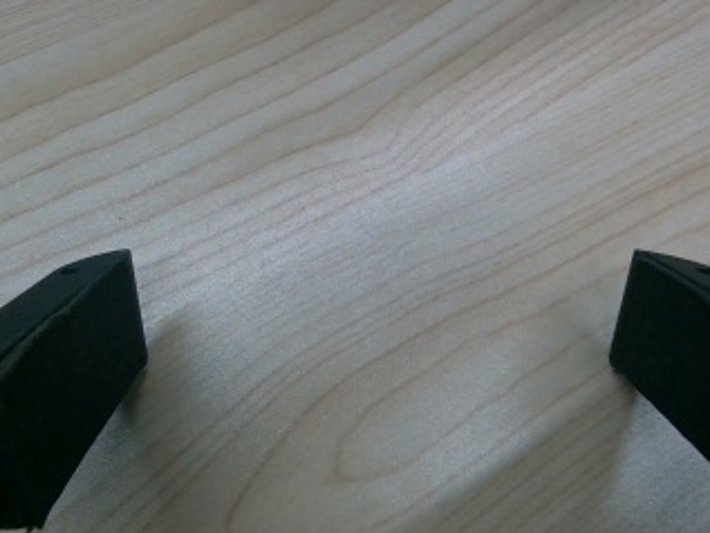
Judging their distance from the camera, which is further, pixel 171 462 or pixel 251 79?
pixel 251 79

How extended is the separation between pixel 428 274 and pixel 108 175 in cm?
7.9

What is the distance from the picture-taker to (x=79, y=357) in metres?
0.068

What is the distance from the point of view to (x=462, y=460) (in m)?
0.091

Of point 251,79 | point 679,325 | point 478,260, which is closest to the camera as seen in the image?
point 679,325

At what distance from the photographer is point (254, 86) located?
128 mm

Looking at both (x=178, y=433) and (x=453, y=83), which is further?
(x=453, y=83)

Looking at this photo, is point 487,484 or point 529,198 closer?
point 487,484

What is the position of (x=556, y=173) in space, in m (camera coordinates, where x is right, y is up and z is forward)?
(0.049, 0.023, 0.120)

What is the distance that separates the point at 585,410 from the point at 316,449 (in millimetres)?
53

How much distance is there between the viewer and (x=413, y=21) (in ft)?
0.466

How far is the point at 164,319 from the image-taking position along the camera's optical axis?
0.100 meters

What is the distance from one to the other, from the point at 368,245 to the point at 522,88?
0.213 ft

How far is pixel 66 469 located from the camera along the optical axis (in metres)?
0.065

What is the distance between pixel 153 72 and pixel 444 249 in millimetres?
91

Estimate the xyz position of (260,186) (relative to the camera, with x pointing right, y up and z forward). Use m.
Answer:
(-0.022, 0.019, 0.115)

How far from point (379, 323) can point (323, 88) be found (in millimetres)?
67

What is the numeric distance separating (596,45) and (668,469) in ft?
0.370

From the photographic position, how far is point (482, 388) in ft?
0.317

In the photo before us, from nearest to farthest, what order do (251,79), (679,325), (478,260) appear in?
(679,325) → (478,260) → (251,79)

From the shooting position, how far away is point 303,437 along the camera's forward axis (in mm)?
91

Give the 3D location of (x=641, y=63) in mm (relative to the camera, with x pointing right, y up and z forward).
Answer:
(81, 57, 139)

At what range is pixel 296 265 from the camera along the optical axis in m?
0.106
